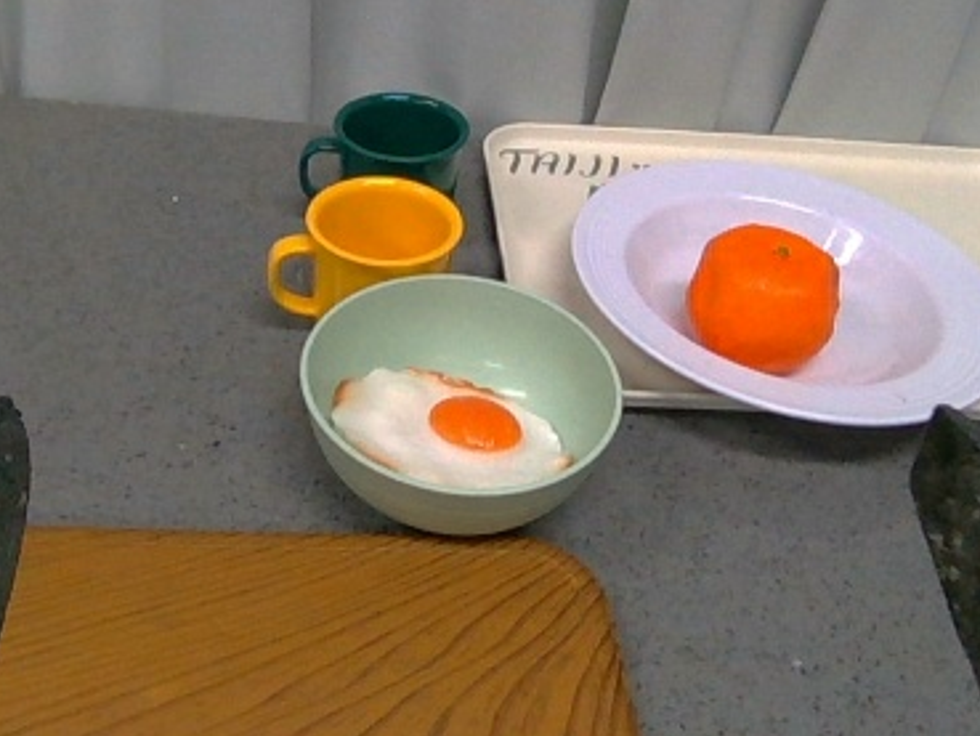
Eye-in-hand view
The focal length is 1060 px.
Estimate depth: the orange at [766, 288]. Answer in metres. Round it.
0.51 metres
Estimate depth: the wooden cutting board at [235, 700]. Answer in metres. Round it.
0.36 metres
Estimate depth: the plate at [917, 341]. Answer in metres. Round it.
0.56 metres
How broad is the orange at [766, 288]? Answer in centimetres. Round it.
7 centimetres
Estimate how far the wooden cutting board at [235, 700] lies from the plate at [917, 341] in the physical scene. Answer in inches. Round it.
16 inches
